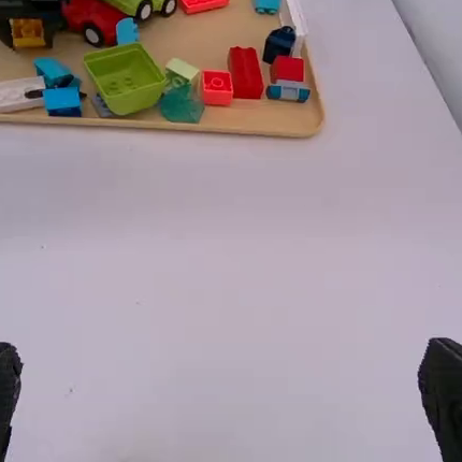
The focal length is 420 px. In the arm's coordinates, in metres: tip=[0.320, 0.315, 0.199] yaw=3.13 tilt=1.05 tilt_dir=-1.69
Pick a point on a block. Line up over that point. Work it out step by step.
Block: at (244, 62)
Where the gripper would land: (165, 449)
Offset right in the picture: about 0.062 m
Offset up in the picture: about 0.382 m
Picture right, in the arm's axes = (cos(yaw), sin(yaw)) = (cos(3.13), sin(3.13)) = (-1.000, 0.012)
Picture up, in the arm's axes = (-sin(yaw), cos(yaw)) = (-0.012, -1.000)
Move = offset right * picture right + offset up * picture up = 0.062 * (-1.000, 0.012) + 0.382 * (-0.012, -1.000) = (-0.067, -0.381) m
Goal = tip + move = (0.320, 0.315) + (-0.067, -0.381) = (0.253, -0.066) m
Distance to move = sqrt((-0.067)^2 + (-0.381)^2) = 0.387 m
Lined up before moving (within 0.02 m)? 0.387 >= 0.02, so no
